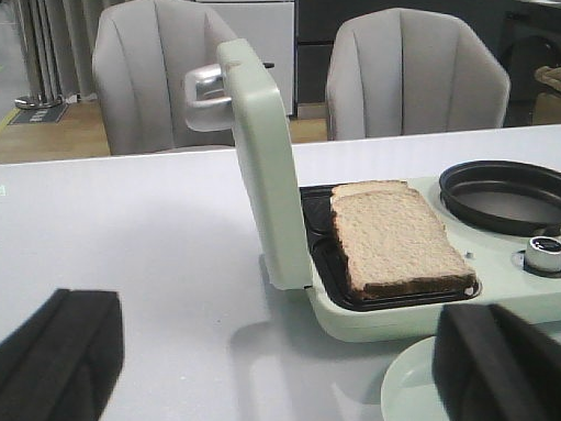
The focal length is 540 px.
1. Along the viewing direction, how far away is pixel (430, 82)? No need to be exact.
57 inches
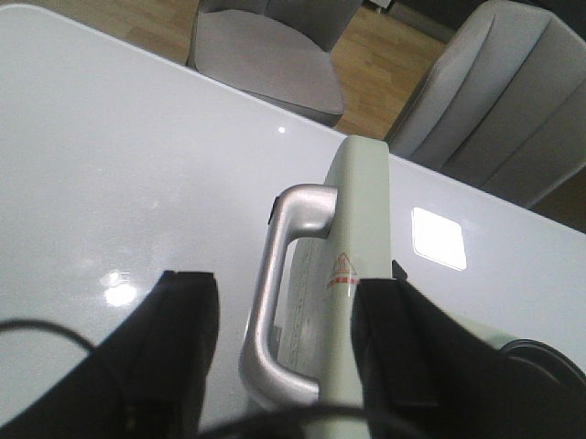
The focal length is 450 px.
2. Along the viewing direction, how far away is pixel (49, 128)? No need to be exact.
20 inches
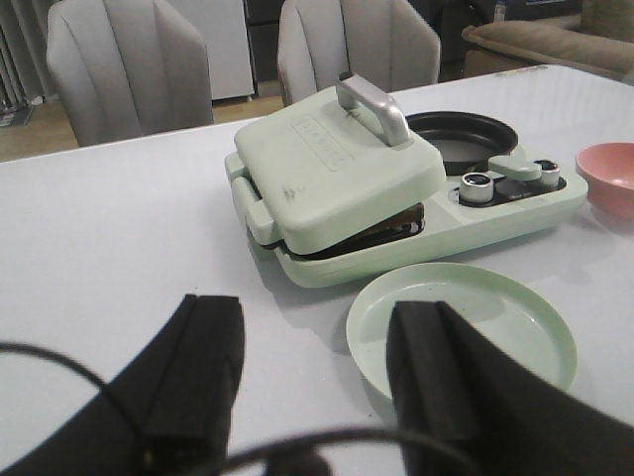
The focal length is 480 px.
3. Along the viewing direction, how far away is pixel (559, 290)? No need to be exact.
19 inches
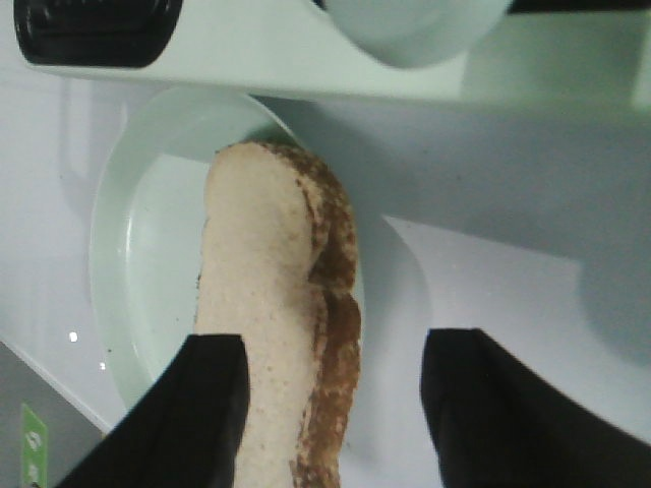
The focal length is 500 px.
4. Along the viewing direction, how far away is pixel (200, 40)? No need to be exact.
7 inches
